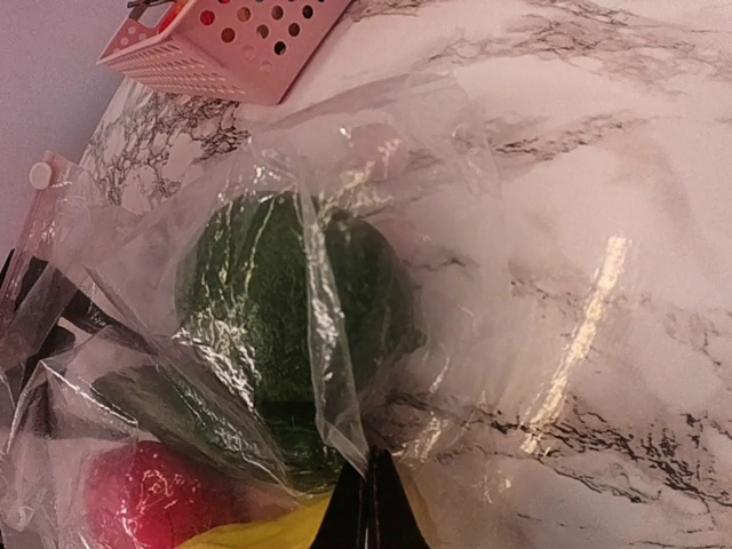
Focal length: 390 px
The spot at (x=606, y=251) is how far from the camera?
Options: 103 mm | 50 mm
103 mm
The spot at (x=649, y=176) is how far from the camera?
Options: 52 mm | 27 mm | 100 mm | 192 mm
100 mm
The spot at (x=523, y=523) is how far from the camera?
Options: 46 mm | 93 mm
93 mm
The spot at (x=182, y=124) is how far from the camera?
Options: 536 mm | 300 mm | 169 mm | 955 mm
300 mm
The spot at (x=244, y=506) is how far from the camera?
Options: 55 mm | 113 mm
113 mm
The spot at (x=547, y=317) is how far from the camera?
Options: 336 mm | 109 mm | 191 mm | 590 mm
109 mm
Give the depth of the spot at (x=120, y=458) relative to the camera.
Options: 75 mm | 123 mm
123 mm
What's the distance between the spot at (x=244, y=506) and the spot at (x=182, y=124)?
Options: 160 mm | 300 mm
300 mm
